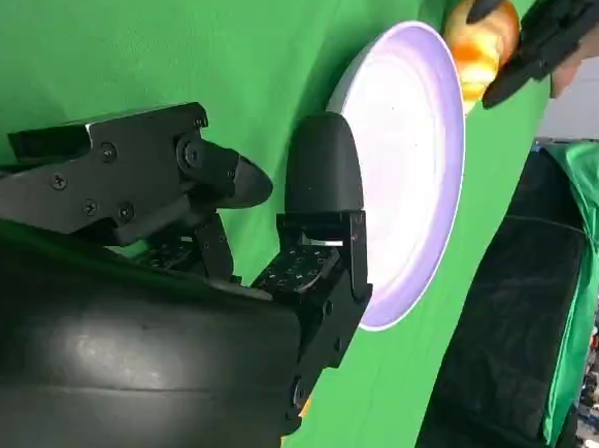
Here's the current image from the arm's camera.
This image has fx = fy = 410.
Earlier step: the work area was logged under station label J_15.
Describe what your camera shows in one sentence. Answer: A black gripper with open fingers is beside a pale plate with a lavender rim on a green surface, with a bread-like item near other black fingers at the top right.
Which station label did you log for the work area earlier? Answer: The work area was logged under station label J_15.
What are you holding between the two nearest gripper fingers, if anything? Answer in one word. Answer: Nothing
What distance is the plate @ [410, 165] from the camera at? (in inches) Leave out the unit. Answer: 12.7
Along the viewing direction, how far away is point [136, 102]? (in inches) Leave out the unit. Answer: 6.3
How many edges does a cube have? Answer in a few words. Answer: Twelve edges
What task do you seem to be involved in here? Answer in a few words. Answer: Putting bread on a plate
Using depth, how far is point [543, 27] from the plate @ [410, 165]? (in inches) Leave out the unit. Answer: 5.8
